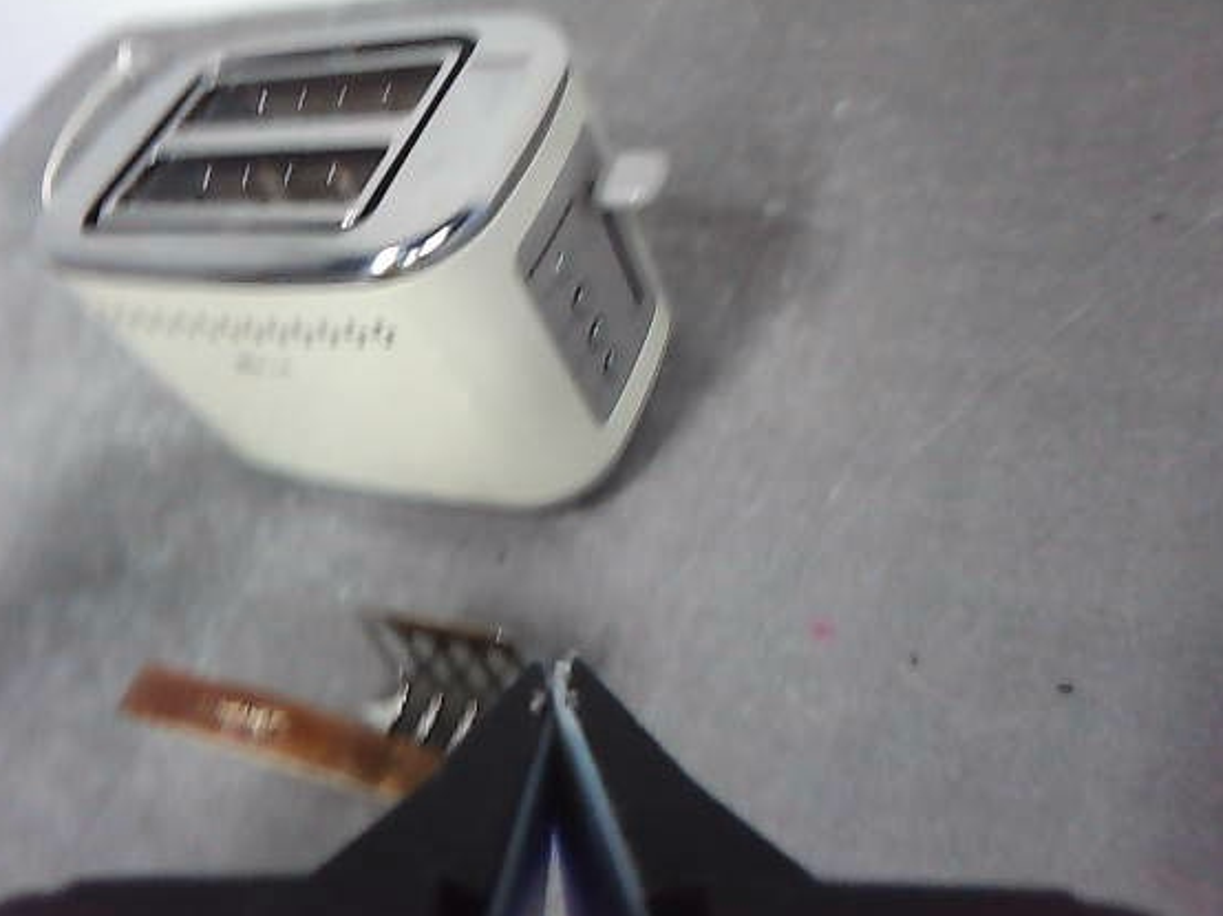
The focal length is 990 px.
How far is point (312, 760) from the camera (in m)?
0.303
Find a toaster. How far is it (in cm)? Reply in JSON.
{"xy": [358, 239], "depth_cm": 35.8}
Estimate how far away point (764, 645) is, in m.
0.411
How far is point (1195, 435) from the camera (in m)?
0.399
